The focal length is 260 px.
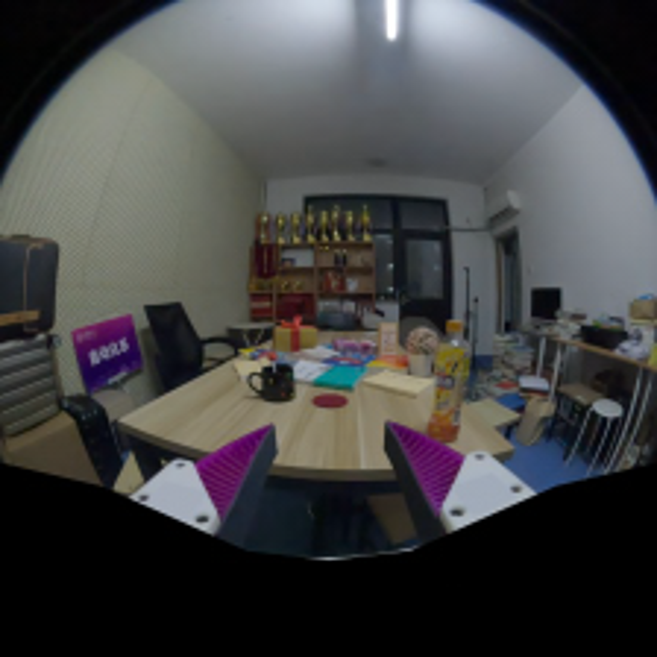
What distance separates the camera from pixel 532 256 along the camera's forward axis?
2.33m

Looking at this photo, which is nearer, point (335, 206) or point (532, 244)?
point (532, 244)

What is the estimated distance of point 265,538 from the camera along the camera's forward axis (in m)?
0.85

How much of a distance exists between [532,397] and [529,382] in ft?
0.58

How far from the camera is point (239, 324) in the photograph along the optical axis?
348.3 centimetres

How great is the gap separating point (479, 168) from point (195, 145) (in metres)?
3.80

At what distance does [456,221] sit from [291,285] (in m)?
2.85

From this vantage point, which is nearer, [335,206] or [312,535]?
[312,535]

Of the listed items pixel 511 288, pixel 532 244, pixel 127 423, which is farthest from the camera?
pixel 511 288

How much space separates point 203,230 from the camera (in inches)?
93.72

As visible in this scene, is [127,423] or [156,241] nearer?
[127,423]

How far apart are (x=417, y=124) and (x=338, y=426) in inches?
122.76

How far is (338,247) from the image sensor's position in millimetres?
3609

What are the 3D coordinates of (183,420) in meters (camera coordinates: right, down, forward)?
(-0.313, 0.201, 0.462)

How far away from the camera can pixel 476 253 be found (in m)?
3.61

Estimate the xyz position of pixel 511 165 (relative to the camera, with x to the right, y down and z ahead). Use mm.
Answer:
(2503, -2209, 2227)

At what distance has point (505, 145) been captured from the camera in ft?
6.31

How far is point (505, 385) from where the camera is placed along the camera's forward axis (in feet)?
6.07

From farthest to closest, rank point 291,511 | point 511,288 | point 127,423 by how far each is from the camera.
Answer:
point 511,288, point 291,511, point 127,423

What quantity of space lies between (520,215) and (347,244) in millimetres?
2570

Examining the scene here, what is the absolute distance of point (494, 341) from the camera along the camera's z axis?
2.26 meters

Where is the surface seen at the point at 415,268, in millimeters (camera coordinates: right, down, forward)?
(1346, -921, 3785)

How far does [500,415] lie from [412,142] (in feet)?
10.36
